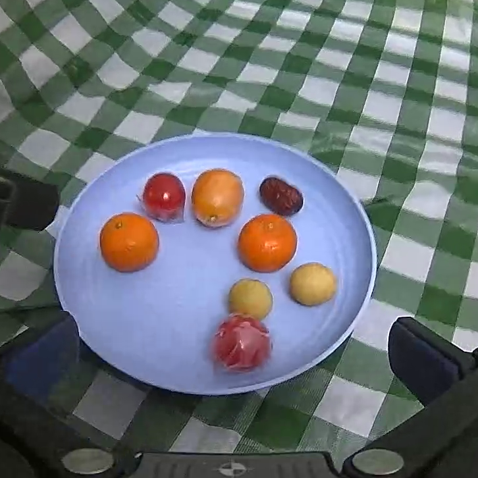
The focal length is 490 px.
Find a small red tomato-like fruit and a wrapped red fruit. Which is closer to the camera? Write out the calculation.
Small red tomato-like fruit: at (164, 195), depth ≈ 33.0 cm
Wrapped red fruit: at (242, 342), depth ≈ 25.2 cm
Comparison: 25.2 < 33.0
Closer to the camera: wrapped red fruit
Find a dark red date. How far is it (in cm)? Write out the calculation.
Location: (280, 195)
Edges: (260, 185), (301, 209)
Apparent span = √((301 − 260)² + (209 − 185)²) = 48 px
Real span ≈ 3.3 cm
Depth = focal length × real span / apparent span = 490 × 3.3 / 48 = 33.7 cm
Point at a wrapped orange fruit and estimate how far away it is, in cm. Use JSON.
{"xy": [217, 197], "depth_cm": 32.2}
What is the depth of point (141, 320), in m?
0.287
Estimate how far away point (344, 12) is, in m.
0.549
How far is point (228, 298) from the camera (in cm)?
28.8
